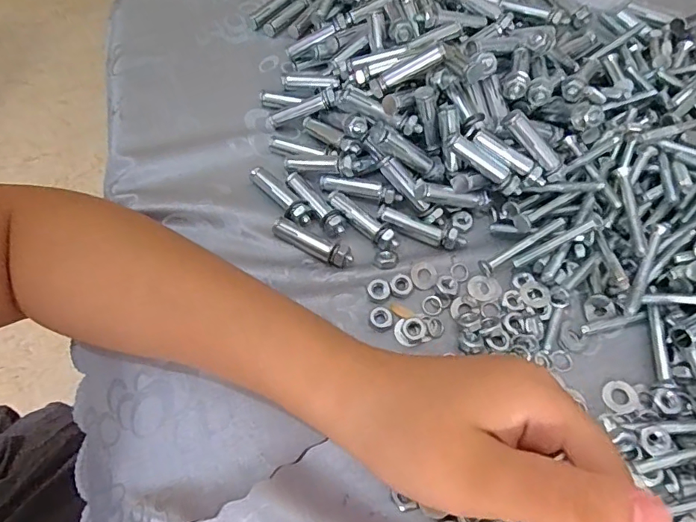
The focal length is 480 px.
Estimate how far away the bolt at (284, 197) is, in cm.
31.9
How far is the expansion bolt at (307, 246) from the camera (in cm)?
30.2
